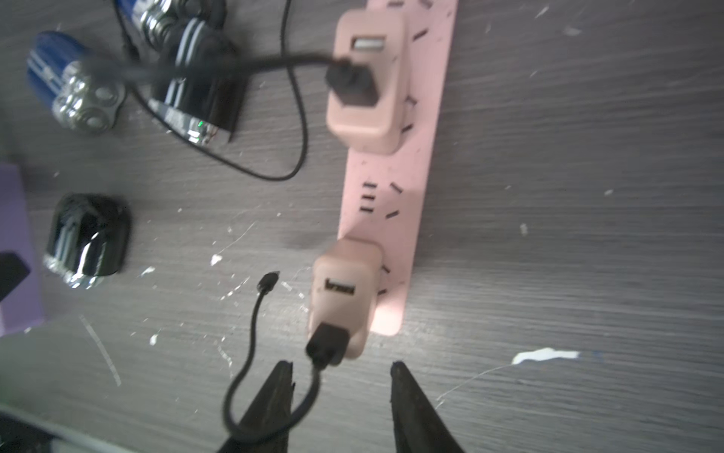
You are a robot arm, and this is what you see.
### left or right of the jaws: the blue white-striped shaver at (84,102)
Looks like left.

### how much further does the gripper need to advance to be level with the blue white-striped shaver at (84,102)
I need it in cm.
Roughly 15 centimetres.

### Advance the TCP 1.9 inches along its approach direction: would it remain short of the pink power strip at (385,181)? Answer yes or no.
Yes

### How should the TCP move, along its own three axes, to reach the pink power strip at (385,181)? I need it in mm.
The TCP reaches the pink power strip at (385,181) after a tool-frame translation of 18 millimetres to the right, 49 millimetres up and 66 millimetres forward.

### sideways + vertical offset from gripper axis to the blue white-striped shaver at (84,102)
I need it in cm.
It's 20 centimetres to the left and 8 centimetres up.

